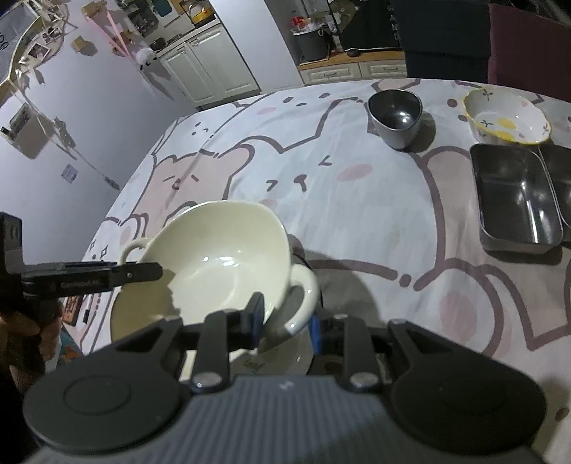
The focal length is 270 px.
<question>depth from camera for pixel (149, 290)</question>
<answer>0.215 m</answer>
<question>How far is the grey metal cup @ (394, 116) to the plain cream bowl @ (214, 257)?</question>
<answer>0.354 m</answer>
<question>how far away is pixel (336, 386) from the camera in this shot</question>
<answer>0.054 m</answer>
